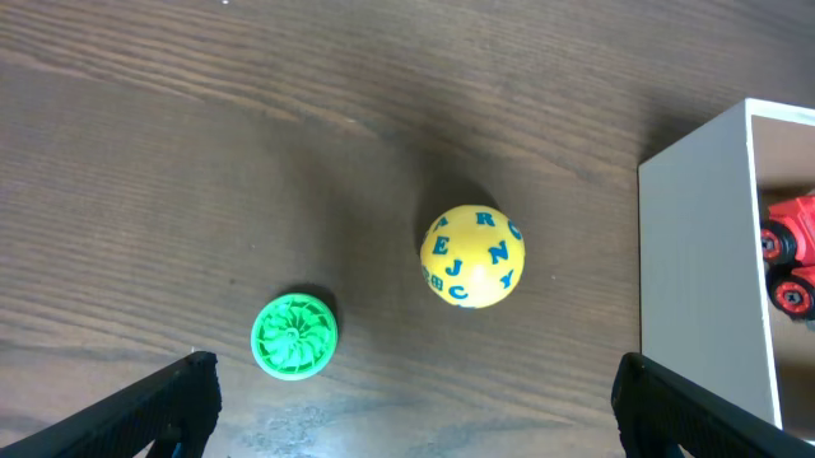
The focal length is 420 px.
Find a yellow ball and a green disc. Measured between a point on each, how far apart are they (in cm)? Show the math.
Yellow ball: pixel (474, 252), depth ≈ 23.7 cm
Green disc: pixel (296, 336), depth ≈ 25.1 cm
Gap in the image plane ≈ 11.8 cm
Depth gap = 25.1 - 23.7 = 1.4 cm
Distance = √(gap in the image plane² + depth gap²) = √(11.8² + 1.4²) = 11.9 cm
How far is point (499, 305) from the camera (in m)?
0.295
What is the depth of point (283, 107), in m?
0.318
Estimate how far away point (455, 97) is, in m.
0.335
